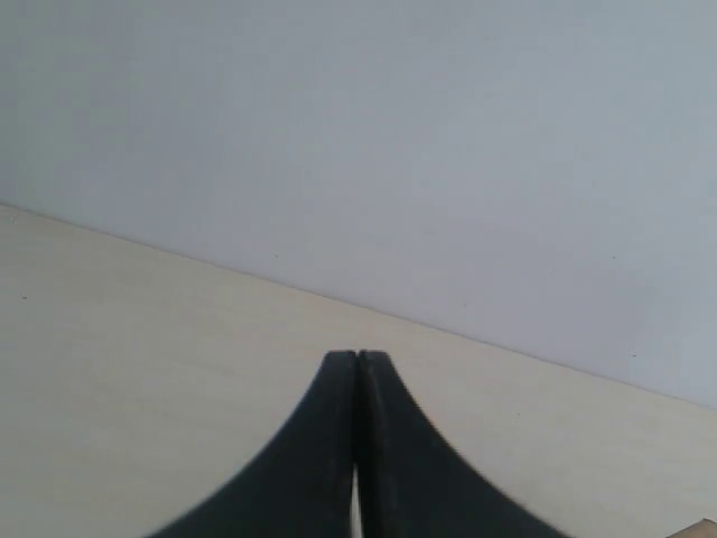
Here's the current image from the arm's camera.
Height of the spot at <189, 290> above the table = 0.000m
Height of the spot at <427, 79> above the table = 0.300m
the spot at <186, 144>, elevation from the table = 0.144m
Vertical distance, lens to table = 0.302m
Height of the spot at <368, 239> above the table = 0.096m
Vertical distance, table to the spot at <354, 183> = 0.160m
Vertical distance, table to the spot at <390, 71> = 0.296m
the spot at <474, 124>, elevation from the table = 0.271m
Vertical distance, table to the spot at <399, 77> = 0.293m
